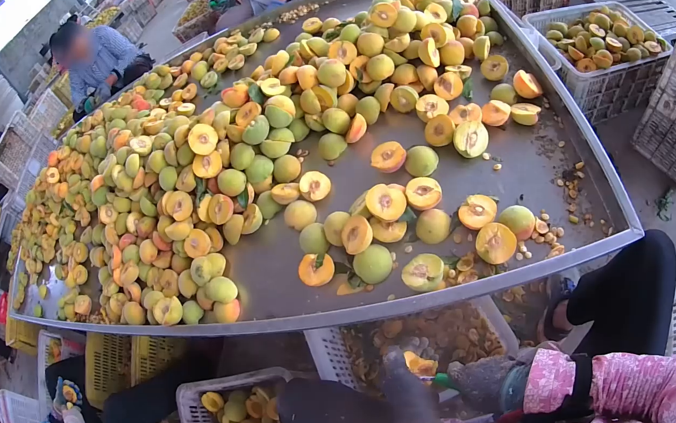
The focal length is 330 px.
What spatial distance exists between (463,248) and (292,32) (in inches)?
36.48

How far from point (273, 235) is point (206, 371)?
0.661m

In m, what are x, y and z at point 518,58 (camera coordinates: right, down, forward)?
(0.415, -0.356, 0.629)

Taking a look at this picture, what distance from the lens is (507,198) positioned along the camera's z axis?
1.675 feet

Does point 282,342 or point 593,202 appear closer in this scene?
point 593,202

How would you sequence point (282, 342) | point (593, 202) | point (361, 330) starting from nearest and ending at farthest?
point (593, 202) → point (361, 330) → point (282, 342)

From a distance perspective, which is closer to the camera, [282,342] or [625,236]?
[625,236]

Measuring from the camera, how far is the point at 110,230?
0.724 meters

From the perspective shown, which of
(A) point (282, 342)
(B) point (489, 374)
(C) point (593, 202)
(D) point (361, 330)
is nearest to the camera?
(B) point (489, 374)

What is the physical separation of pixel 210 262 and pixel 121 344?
805 millimetres

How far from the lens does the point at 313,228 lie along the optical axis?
0.592 metres

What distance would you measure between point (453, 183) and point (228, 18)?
1.279 m

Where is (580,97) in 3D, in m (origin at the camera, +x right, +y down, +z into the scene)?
(0.723, -0.336, 0.756)

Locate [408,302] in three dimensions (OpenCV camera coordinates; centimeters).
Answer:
(9.6, 12.8, 44.4)

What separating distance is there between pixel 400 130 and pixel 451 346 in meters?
0.464

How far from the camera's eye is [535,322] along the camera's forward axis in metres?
0.722

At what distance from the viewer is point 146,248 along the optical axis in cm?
66.9

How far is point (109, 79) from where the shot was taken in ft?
4.380

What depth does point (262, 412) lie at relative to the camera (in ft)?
2.207

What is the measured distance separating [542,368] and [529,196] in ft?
1.018

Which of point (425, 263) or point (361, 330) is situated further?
point (361, 330)

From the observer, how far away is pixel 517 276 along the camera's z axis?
0.407m

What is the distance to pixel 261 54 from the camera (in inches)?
39.65
